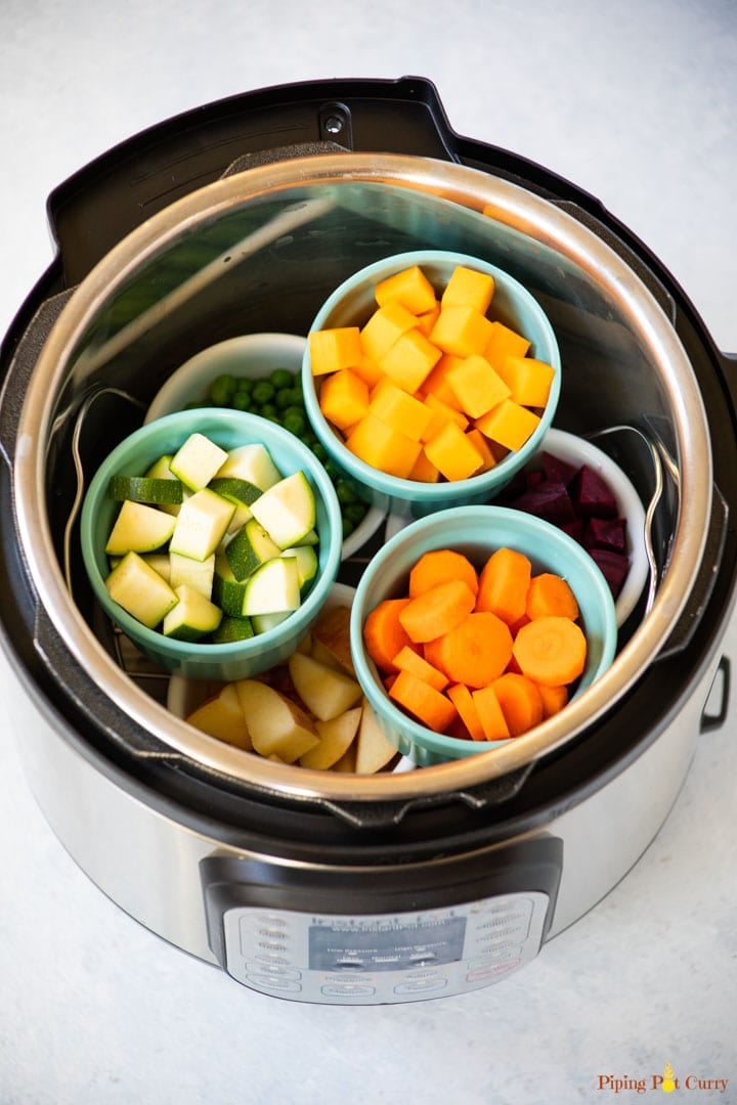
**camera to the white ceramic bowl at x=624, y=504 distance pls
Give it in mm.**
655

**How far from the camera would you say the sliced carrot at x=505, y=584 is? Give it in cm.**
61.9

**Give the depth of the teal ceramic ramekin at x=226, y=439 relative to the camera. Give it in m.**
0.657

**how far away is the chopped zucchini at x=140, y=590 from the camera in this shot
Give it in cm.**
61.5

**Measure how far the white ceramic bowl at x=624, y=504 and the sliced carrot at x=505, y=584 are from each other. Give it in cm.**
6.6

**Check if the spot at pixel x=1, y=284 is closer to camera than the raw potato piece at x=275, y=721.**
no

